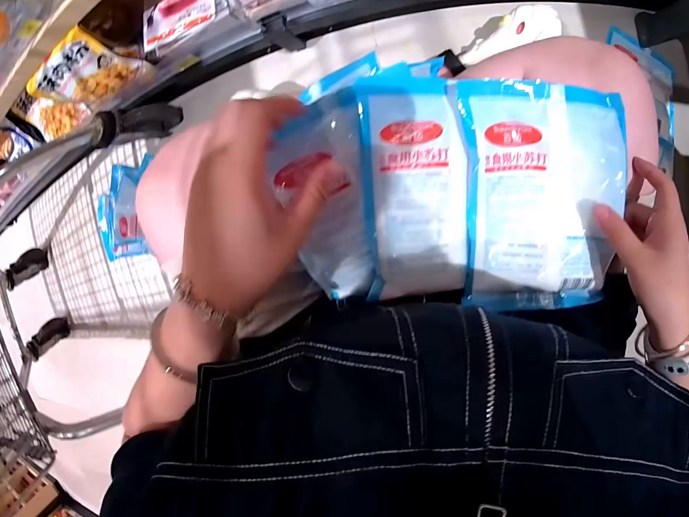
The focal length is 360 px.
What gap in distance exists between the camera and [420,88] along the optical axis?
23.2cm

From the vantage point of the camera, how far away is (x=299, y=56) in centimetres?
49.5

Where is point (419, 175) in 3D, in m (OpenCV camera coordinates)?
(0.054, -0.062, 0.253)

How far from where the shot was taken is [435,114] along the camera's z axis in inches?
9.39

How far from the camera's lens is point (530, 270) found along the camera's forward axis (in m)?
0.25

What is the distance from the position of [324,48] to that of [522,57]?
332mm

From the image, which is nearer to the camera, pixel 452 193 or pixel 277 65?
pixel 452 193

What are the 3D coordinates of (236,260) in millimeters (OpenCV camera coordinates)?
(-54, 1, 173)

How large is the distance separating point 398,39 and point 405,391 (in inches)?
19.36

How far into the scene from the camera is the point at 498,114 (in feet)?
0.72

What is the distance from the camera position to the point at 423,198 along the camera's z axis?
0.26 meters

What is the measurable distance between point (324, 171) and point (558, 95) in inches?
6.98

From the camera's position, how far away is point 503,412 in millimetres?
141

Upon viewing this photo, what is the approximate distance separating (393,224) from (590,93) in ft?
0.61

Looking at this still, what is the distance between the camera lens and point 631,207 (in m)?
0.22

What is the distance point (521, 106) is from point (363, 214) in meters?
0.14

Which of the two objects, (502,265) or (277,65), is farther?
(277,65)

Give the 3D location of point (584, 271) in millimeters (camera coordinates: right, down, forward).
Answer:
(191, 7, 240)

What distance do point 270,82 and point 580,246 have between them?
491 mm

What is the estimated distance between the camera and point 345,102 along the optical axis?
23.1 cm
